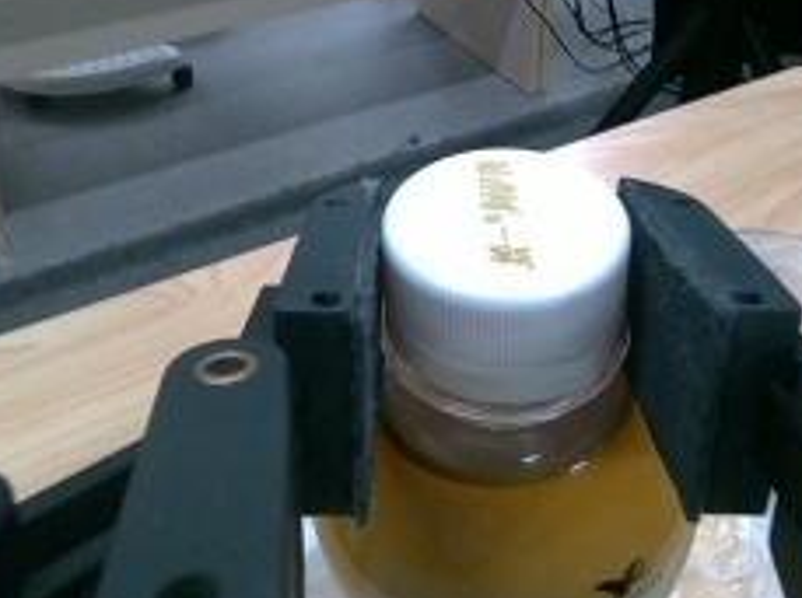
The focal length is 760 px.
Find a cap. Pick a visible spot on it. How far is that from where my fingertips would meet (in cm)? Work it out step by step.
Where the fingertips would meet: at (486, 250), depth ≈ 11.4 cm
Cap: at (506, 225), depth ≈ 9.0 cm
Forward = object depth - fingertip depth = 9.0 - 11.4 = -2.4 cm
Right of the fingertips ≈ 0.0 cm
Down from the fingertips ≈ -0.4 cm
Distance = sqrt(forward^2 + right^2 + down^2) = sqrt((-2.4)^2 + 0.0^2 + (-0.4)^2) = 2.4 cm
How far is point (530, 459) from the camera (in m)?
0.084
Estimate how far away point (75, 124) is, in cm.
173.2
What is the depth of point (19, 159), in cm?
162.7
